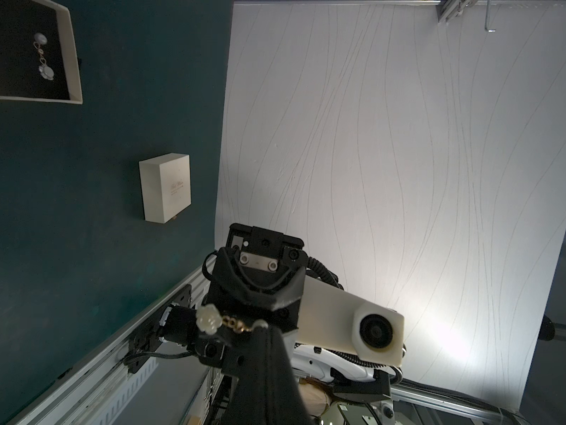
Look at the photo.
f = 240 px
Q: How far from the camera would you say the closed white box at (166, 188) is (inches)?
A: 14.2in
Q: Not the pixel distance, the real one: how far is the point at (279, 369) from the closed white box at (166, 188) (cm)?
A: 35.0cm
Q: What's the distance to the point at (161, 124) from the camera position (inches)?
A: 14.9in
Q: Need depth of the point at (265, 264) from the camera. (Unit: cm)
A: 20.8cm
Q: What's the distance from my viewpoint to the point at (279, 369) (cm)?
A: 7.2cm
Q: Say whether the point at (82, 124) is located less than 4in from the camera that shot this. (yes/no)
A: no
